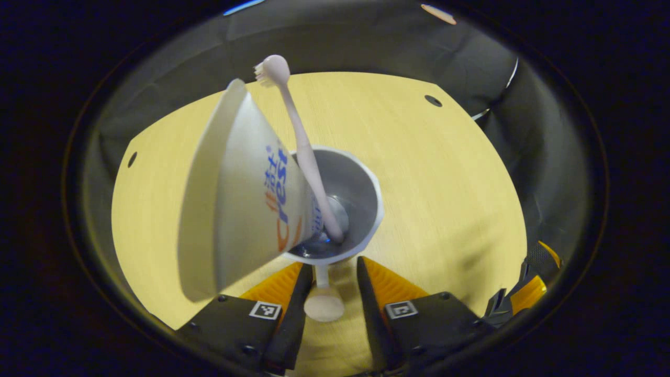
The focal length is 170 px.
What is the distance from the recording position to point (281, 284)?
90mm

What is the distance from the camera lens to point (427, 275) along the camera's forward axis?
187 mm

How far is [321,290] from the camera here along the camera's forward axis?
0.313ft

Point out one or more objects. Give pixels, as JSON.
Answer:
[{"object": "cup", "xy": [361, 209]}, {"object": "handle", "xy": [323, 303]}]

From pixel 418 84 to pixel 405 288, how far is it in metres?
0.438

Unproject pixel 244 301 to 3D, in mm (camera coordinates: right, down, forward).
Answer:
(-47, 64, 60)

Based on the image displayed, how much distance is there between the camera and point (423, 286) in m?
0.181

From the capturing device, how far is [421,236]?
0.199 metres

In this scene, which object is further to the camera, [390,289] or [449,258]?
[449,258]

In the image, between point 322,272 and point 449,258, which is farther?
point 449,258

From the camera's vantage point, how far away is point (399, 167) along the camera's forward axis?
0.215 meters

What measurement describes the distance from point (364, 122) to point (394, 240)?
0.189 metres

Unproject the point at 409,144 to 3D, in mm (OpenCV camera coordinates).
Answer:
(113, -86, 227)

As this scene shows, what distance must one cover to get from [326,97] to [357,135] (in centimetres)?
9.1

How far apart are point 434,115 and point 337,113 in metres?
0.203

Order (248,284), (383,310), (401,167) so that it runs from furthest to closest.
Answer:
(401,167), (248,284), (383,310)

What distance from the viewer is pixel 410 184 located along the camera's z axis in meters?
0.214

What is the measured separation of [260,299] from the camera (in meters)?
0.070
